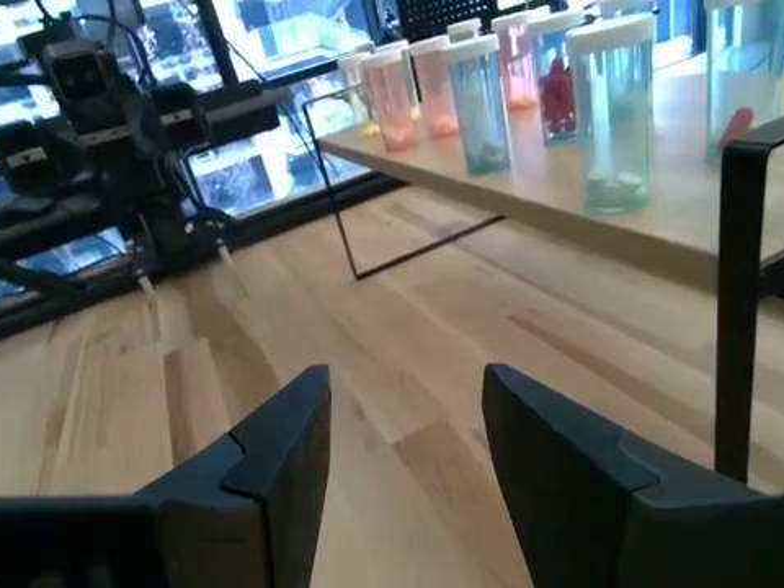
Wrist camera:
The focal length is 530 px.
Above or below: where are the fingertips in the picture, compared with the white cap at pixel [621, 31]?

Below.

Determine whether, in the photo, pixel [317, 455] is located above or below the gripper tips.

Below.

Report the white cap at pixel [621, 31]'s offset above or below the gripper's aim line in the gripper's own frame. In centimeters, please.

8 centimeters up.

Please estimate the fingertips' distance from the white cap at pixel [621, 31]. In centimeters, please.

Roughly 14 centimeters.

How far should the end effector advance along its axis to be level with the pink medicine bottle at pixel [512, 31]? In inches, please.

Roughly 12 inches.

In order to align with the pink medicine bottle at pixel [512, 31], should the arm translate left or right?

Right.

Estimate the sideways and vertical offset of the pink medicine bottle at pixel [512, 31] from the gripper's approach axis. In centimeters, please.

9 centimeters to the right; 10 centimeters up.

